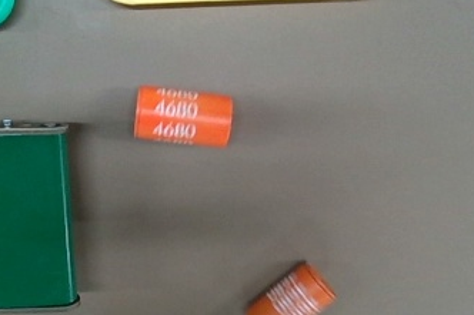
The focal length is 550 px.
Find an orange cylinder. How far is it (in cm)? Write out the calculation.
Pixel: (176, 116)
Opposite edges: (135, 111), (232, 122)
Apparent size = sqrt((232 - 135)^2 + (122 - 111)^2) = 98 px
Physical size: about 8.2 cm
Depth = focal length * physical size / apparent size = 550 * 8.2 / 98 = 46.0 cm
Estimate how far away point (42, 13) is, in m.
0.468
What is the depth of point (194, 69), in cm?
49.1
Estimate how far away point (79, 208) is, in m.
0.518
